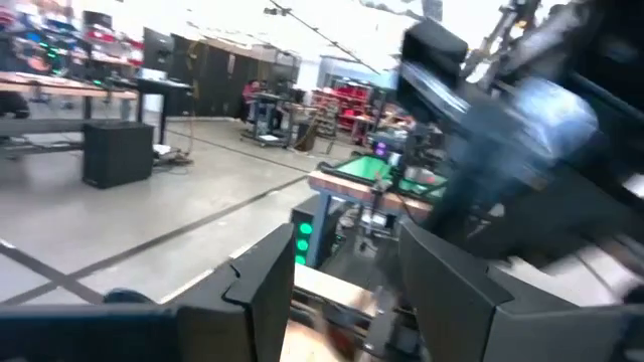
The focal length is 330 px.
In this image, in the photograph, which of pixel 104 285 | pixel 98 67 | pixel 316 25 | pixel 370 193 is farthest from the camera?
pixel 316 25

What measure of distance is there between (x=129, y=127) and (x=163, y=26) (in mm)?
1852

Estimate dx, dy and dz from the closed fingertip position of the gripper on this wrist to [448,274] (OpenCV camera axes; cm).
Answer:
(1.8, 0.2, -3.5)

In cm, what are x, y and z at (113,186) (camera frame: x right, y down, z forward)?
(-188.4, 2.4, 288.2)

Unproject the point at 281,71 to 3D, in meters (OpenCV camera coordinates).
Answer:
(-0.693, -1.798, 5.220)

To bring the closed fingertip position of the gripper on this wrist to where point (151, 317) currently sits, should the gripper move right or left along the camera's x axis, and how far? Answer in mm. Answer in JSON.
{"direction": "left", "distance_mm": 28}

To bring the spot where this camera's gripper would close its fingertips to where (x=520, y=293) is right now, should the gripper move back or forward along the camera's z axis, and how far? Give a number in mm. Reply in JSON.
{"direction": "back", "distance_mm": 47}

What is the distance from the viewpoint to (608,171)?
11.4 centimetres

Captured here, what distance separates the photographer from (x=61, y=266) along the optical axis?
1.840 metres

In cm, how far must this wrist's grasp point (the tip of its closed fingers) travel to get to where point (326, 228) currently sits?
155.7

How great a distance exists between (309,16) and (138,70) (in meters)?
2.606

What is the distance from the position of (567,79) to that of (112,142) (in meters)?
3.205

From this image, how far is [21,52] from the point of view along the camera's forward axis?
2594mm

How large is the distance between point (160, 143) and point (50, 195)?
1.423m

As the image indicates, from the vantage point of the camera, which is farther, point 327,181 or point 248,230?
point 248,230

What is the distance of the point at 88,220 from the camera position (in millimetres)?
2338

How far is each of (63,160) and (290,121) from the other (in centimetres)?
308.7

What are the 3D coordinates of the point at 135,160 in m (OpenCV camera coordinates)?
(-1.738, -0.216, 2.975)

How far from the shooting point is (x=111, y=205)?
2611mm

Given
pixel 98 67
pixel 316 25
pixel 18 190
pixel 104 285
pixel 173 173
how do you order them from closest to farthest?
pixel 104 285 → pixel 18 190 → pixel 98 67 → pixel 173 173 → pixel 316 25

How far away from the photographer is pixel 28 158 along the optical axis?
10.353ft

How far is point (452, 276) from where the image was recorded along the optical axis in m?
0.073

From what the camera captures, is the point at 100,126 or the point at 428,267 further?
the point at 100,126

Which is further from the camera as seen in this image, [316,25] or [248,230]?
[316,25]

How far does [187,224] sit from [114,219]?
522mm

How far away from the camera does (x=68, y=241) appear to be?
205.8 cm

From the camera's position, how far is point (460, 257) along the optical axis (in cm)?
7.9
